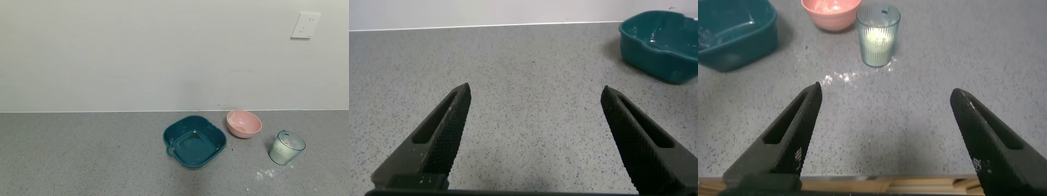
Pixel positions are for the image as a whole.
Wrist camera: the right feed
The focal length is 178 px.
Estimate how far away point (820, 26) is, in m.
0.489
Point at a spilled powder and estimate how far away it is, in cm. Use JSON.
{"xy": [841, 77], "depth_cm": 38.9}
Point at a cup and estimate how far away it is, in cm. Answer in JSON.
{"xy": [878, 35], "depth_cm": 33.2}
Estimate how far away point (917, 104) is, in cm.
35.2
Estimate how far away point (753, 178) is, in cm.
5.9
